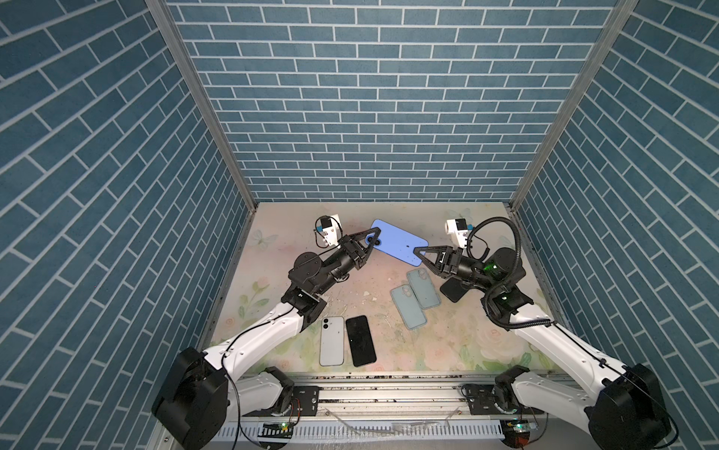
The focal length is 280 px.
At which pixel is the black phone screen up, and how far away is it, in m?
(358, 329), 0.893 m
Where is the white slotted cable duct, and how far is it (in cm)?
(393, 430), 71.5 cm
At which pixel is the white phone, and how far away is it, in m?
(332, 329), 0.881 m
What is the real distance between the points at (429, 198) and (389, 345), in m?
0.674
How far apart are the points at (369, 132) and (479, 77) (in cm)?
39.0
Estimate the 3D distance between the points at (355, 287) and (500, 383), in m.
0.510
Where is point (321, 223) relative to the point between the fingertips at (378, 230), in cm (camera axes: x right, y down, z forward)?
-13.9, -1.7, -0.8
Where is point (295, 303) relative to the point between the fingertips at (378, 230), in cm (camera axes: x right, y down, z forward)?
-17.9, 15.4, -9.7
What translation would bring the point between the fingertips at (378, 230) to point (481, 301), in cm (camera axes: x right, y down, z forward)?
22.5, 15.5, -7.1
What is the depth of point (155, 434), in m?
0.710
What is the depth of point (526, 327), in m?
0.532
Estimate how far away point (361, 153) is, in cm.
106.9
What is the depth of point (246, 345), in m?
0.470
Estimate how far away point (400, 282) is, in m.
0.993
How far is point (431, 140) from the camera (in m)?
1.030
